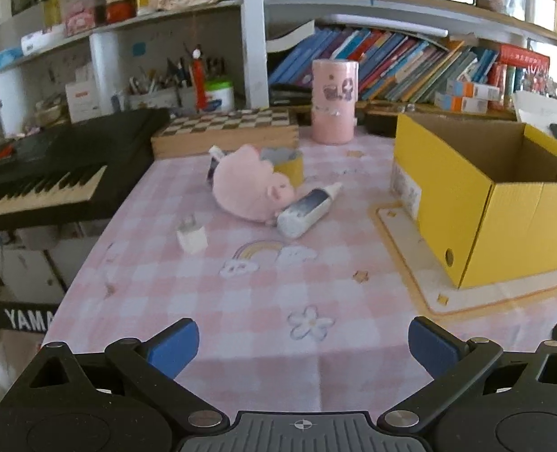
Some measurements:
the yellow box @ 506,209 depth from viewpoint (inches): 9
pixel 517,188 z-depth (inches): 9
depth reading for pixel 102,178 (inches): 21
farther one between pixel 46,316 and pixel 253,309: pixel 46,316
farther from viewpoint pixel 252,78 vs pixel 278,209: pixel 252,78
